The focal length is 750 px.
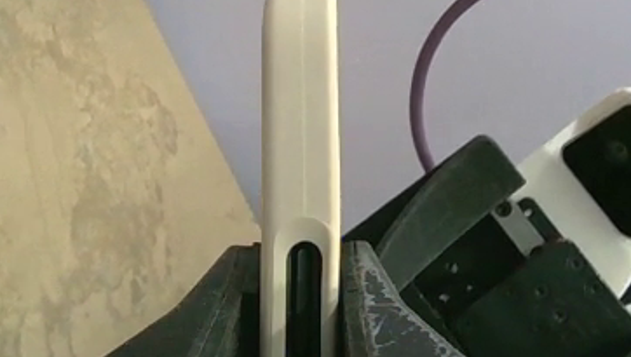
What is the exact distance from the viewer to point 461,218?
233 millimetres

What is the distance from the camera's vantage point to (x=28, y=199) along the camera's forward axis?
1.578 feet

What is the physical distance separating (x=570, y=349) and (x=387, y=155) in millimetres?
580

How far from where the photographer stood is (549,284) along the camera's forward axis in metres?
0.24

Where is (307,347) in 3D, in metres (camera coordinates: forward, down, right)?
(0.109, 0.024, -0.001)

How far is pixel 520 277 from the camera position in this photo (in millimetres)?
245

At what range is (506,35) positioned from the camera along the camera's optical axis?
757 mm

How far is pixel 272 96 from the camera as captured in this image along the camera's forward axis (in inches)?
4.60

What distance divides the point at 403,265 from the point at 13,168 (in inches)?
13.27

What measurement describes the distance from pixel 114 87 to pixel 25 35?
105 millimetres

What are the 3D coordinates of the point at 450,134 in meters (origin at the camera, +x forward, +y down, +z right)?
(0.796, -0.047, 0.145)

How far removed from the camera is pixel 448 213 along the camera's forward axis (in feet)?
0.76

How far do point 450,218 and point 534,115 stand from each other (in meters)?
0.58

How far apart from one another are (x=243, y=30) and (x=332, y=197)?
0.72m

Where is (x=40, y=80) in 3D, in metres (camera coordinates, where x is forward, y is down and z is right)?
(0.546, -0.071, -0.199)

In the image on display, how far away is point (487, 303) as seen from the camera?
0.803ft

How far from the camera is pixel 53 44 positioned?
58.0cm
